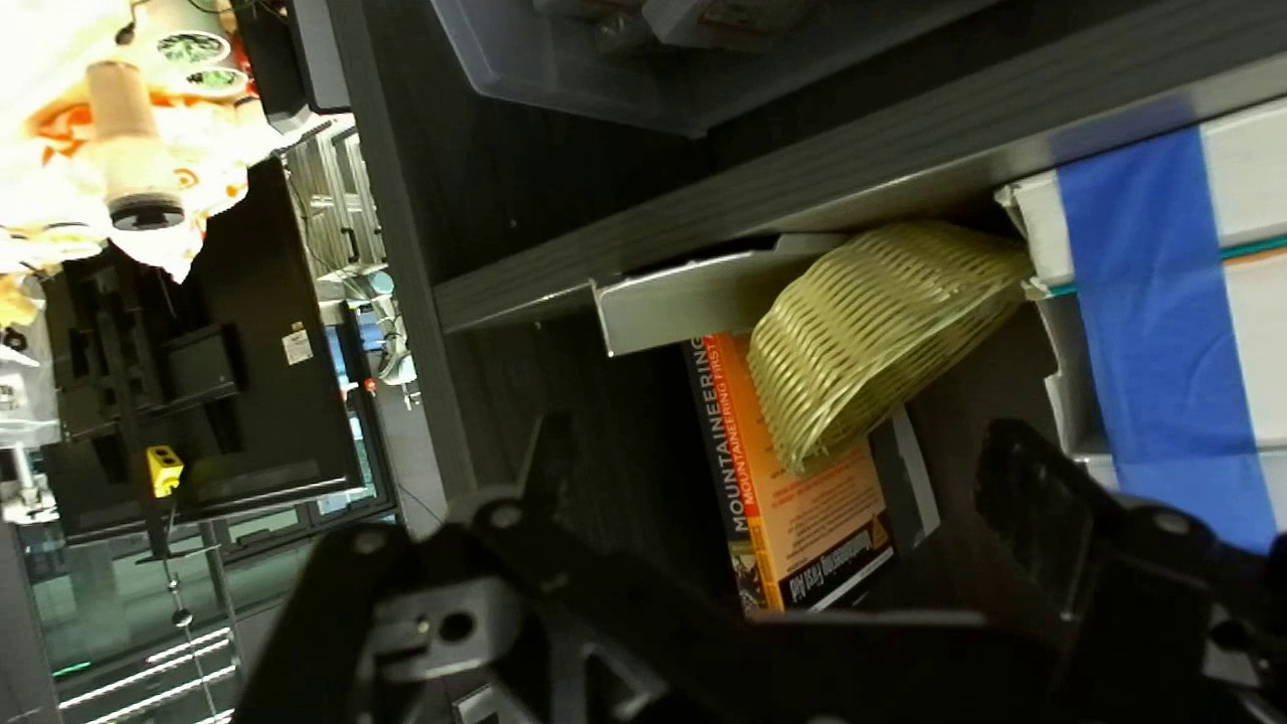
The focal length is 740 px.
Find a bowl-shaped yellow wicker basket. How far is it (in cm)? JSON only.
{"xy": [875, 322], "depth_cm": 31.4}
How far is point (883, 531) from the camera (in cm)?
49.4
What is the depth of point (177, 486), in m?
2.136
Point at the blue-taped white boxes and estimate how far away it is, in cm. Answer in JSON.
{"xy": [1166, 312], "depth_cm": 28.5}
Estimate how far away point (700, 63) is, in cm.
57.2
